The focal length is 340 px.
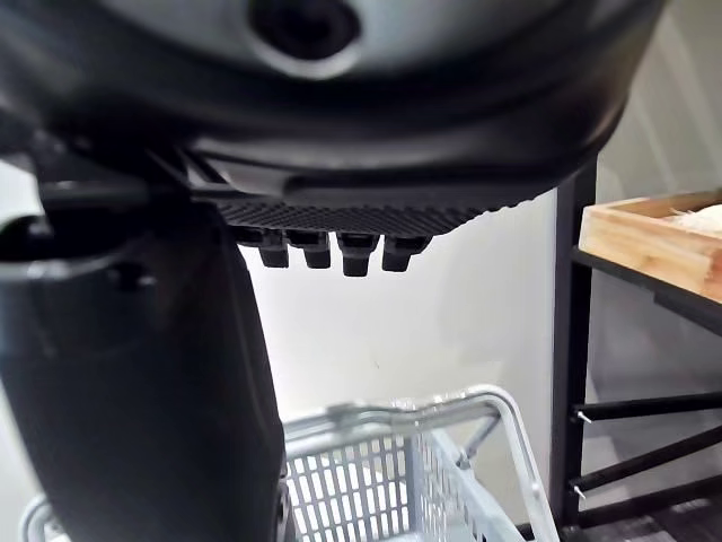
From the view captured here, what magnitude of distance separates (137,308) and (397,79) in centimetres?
4.6

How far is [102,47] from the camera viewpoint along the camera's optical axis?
0.038 meters

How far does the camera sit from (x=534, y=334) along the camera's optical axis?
66.0 cm

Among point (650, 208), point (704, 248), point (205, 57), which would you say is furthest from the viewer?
point (650, 208)

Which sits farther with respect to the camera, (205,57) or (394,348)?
(394,348)

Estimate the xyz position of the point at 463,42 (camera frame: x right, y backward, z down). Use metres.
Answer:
(0.012, -0.041, -0.028)

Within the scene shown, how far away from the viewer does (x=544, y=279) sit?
0.633 metres

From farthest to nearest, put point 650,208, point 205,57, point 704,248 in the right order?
point 650,208
point 704,248
point 205,57

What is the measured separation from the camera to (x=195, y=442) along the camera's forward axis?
0.184ft

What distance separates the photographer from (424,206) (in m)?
0.067

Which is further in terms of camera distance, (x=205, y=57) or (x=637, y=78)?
(x=637, y=78)

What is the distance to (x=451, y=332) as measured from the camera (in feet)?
2.112

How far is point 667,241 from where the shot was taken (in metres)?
0.432

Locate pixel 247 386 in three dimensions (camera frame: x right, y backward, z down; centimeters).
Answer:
(-2.2, -6.4, 2.1)

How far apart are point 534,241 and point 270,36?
656 mm

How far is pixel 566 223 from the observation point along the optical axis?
58.7 cm

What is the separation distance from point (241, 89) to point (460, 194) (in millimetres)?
39

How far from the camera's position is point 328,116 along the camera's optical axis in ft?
0.152

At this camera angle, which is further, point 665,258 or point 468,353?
point 468,353

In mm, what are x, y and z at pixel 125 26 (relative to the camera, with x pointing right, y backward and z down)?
(-27, -37, -27)

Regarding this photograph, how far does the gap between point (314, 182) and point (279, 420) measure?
5.6 centimetres

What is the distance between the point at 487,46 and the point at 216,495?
8.1cm

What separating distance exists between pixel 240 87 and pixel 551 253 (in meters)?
0.678
